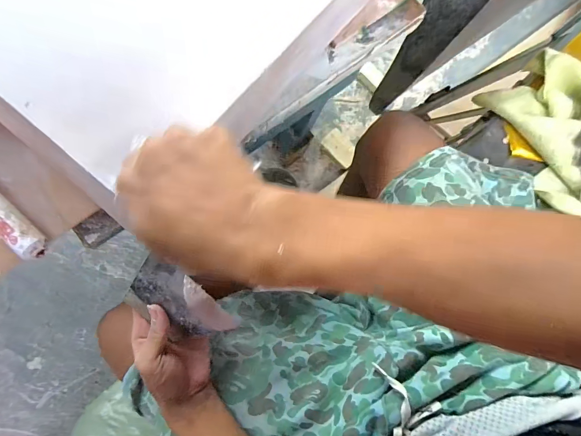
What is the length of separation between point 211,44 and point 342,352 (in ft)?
1.466

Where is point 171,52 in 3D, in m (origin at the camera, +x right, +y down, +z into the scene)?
(-0.153, -0.210, 0.415)

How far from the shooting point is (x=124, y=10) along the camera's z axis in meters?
0.349

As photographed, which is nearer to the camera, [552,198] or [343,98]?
[552,198]

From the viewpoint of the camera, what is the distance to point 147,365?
12.63 inches

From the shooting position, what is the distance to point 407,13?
53.6 centimetres

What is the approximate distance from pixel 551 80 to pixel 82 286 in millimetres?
1290

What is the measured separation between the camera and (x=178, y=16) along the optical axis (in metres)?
0.407

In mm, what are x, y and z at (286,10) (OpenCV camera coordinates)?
(-8, -300, 494)

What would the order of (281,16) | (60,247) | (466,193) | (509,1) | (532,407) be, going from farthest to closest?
(509,1) → (60,247) → (281,16) → (466,193) → (532,407)

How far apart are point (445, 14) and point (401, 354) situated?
2.697 feet

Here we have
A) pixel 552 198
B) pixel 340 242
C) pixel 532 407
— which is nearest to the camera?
pixel 340 242

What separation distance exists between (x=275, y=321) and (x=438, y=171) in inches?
11.95

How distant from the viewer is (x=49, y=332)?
3.393 feet

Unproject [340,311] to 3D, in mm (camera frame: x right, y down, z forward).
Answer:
(71, 138, 486)

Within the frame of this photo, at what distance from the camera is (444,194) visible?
0.438 m

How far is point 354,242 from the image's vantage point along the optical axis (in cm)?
18.1

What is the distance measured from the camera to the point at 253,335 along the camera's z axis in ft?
1.437

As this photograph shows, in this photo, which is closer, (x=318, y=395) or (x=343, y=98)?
(x=318, y=395)

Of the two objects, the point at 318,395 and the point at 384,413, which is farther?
the point at 318,395

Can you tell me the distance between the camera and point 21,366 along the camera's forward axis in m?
1.034

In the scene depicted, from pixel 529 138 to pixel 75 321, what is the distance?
129.9cm

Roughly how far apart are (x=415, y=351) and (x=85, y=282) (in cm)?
106.6
